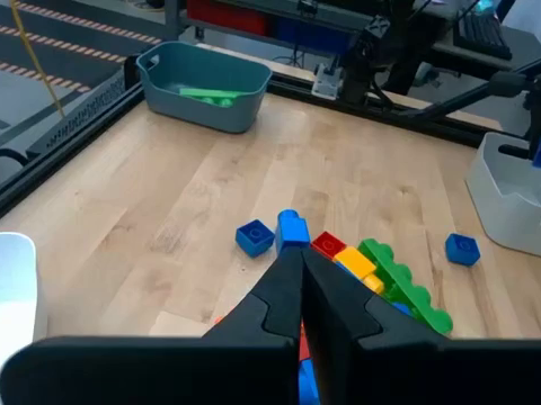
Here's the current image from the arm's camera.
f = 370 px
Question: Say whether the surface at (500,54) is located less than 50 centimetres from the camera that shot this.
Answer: no

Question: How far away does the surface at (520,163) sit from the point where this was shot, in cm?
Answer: 60.2 centimetres

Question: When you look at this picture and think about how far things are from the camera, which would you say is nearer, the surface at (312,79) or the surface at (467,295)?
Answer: the surface at (467,295)

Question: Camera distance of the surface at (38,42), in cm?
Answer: 254.9 centimetres

